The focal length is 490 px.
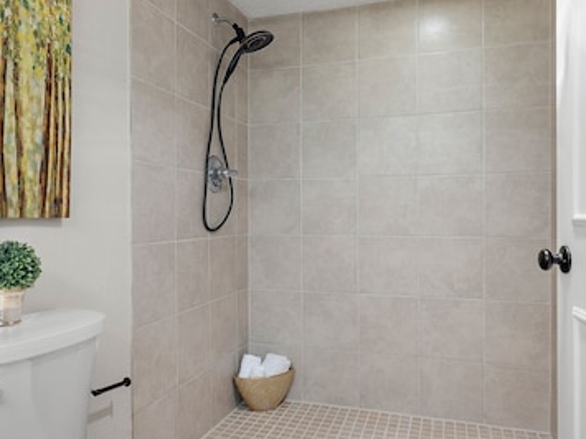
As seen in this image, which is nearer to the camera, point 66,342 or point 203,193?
point 66,342

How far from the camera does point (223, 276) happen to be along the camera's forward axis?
91.8 inches

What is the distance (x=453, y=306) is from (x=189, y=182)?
52.2 inches

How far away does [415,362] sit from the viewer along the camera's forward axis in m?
2.37

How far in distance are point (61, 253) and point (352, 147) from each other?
1493 mm

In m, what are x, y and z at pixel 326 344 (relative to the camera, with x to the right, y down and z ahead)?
(0.16, 0.63, 2.50)

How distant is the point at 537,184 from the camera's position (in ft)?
7.21

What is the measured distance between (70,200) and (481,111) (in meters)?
1.77

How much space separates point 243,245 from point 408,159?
3.03 feet

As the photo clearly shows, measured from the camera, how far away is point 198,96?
2.11m

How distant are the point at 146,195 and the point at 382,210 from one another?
3.81 feet

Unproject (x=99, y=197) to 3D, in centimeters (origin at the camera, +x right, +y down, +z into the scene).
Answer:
(-60, -7, 152)

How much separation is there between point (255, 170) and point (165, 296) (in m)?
0.95

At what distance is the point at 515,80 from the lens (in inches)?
87.0

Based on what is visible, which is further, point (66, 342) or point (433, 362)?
point (433, 362)

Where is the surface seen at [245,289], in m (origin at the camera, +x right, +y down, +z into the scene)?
(-0.25, 0.36, 2.57)

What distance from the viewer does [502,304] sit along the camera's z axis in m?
2.24

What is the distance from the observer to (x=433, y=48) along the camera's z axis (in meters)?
2.31

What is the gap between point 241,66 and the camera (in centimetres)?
252

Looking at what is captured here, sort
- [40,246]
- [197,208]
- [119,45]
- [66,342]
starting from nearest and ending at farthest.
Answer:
[66,342] < [40,246] < [119,45] < [197,208]

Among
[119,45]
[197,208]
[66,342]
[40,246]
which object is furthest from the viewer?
[197,208]

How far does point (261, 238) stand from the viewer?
2.58m
